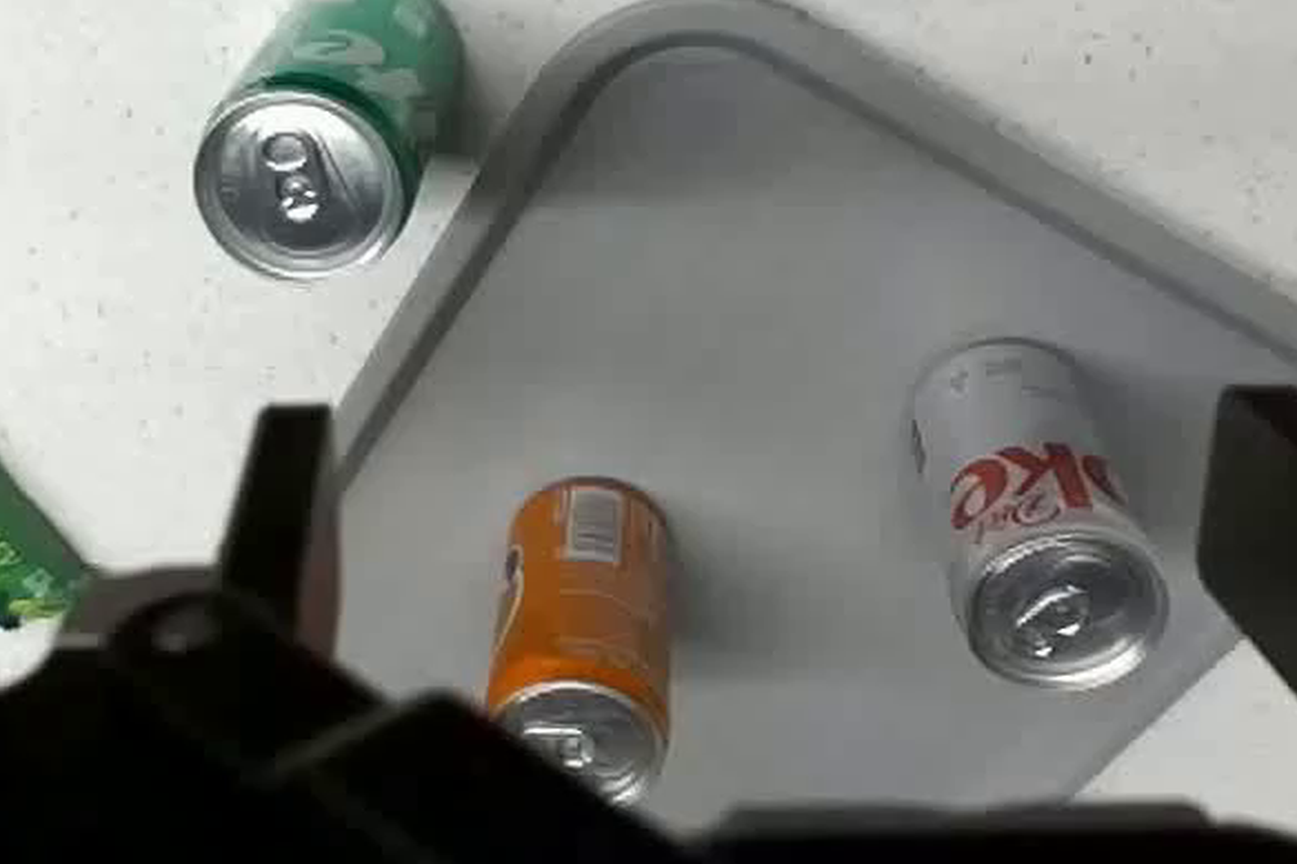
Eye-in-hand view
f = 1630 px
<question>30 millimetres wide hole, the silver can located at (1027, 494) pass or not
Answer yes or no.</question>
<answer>no</answer>
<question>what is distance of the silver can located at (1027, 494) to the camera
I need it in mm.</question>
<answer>463 millimetres</answer>
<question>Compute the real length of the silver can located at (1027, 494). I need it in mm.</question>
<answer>113 millimetres</answer>
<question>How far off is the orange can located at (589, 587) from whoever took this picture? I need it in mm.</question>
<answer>527 millimetres</answer>
